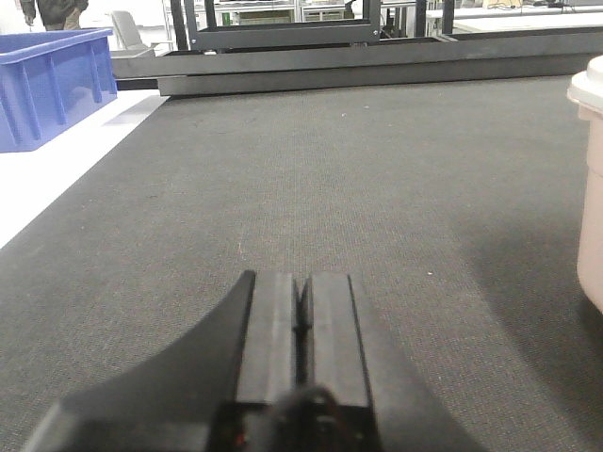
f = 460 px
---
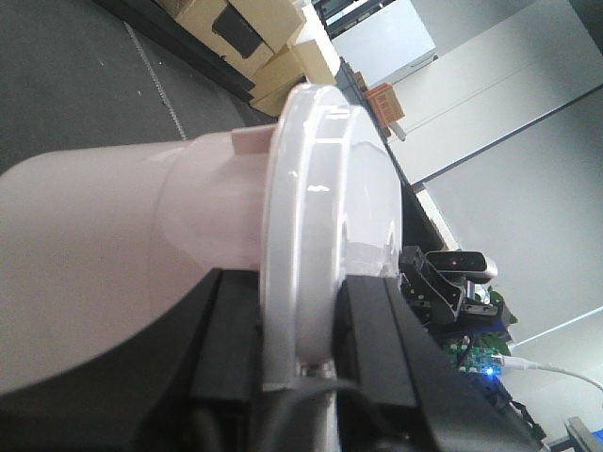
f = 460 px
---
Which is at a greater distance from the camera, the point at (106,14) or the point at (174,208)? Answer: the point at (106,14)
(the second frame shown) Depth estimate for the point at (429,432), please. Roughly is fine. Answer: 6cm
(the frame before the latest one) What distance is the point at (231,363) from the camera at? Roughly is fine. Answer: 8cm
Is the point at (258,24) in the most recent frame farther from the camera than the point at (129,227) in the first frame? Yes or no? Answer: yes
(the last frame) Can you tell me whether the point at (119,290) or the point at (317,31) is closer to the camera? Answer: the point at (119,290)
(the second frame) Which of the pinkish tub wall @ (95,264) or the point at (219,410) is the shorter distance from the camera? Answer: the point at (219,410)
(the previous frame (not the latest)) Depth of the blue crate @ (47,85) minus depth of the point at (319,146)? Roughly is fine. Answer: 15cm
